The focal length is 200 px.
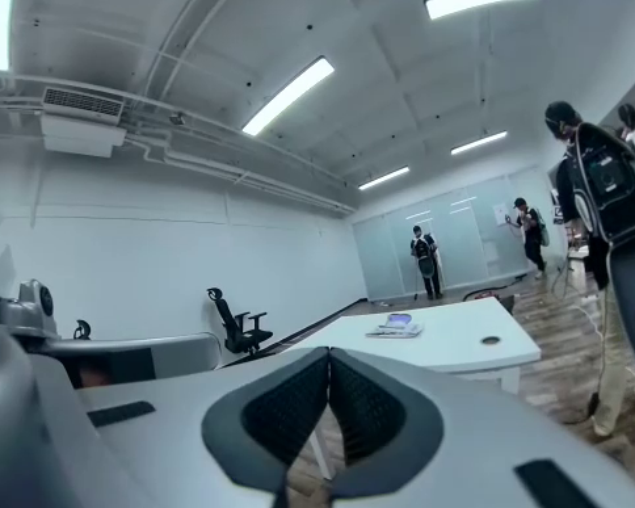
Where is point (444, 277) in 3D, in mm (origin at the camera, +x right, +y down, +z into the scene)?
(2964, 559, 4132)

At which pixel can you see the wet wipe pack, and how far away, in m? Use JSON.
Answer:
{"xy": [398, 330], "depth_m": 0.679}

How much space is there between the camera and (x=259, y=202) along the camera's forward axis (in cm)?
346.4

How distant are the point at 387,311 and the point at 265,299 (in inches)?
91.41

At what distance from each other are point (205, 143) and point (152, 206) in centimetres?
124.0

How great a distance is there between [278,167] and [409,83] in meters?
2.769

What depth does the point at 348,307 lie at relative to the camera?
187.23 inches

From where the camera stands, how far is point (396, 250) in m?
4.824

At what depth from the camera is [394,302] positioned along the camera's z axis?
4322 millimetres

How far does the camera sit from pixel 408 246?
15.221ft

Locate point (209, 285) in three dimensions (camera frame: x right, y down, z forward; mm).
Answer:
(-1438, 416, 2458)

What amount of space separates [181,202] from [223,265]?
1.053 m

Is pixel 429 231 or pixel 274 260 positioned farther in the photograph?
pixel 429 231

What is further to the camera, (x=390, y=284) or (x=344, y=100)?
(x=390, y=284)

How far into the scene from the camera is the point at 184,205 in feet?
7.966

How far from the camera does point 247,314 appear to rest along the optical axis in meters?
2.712

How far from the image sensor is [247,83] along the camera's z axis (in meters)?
2.009

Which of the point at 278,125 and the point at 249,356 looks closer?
the point at 249,356
